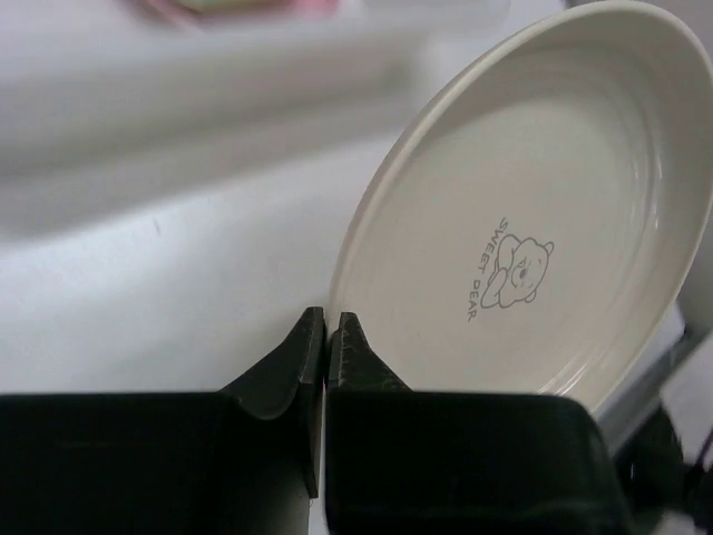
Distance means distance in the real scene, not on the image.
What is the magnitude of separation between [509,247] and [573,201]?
0.129ft

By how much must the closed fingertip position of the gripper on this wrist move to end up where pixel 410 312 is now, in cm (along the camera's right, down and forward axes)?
(3.0, -0.1, 2.4)

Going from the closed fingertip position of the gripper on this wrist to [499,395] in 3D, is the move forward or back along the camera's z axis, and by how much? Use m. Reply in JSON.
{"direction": "back", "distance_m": 0.115}

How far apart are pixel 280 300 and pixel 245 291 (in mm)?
27

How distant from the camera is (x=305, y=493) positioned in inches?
3.53

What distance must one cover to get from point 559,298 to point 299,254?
0.20 m

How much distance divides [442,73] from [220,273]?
1.042 ft

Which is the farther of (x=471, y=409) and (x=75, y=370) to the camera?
(x=75, y=370)

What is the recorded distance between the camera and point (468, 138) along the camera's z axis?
15.7 cm

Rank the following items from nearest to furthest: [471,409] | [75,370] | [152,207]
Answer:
[471,409] → [75,370] → [152,207]

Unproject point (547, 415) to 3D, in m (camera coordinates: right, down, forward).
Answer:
(0.015, 0.011, 0.033)

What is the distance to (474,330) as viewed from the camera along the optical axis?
0.643 ft

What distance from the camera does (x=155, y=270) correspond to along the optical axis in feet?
0.96

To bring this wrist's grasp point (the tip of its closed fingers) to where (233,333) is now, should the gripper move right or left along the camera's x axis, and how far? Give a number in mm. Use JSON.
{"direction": "left", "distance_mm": 76}

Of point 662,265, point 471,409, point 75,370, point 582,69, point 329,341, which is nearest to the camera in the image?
point 471,409

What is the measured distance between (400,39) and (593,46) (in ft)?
1.06

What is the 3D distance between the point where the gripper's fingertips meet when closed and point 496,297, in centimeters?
8.5

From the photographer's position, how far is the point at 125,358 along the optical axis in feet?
0.91

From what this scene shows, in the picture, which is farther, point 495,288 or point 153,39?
point 153,39

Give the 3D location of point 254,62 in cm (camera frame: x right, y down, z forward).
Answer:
(-7.5, -16.8, 35.0)

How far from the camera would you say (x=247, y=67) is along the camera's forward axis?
34.6cm

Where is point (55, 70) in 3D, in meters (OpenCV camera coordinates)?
(-0.189, -0.130, 0.279)

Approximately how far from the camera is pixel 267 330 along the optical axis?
324mm

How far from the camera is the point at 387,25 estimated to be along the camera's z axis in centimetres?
42.6

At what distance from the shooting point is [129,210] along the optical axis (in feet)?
0.95

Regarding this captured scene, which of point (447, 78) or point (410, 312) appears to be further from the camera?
point (447, 78)

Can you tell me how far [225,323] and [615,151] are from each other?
254 millimetres
